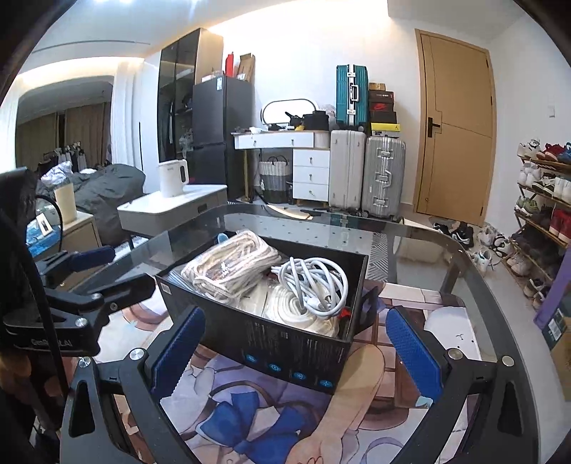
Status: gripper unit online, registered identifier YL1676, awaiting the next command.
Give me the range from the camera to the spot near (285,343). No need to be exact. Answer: I'd say 138 mm.
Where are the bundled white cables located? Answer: In the open black bin
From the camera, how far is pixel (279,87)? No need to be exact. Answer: That's 1992 mm.
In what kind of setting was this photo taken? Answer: An indoor living space
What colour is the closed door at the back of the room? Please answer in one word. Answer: Brown
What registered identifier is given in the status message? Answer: The registered identifier is YL1676.
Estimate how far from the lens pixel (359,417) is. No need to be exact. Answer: Estimated at 130 mm.
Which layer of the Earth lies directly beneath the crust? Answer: The mantle
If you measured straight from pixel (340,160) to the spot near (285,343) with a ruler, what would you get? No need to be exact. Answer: Just about 1847 mm.
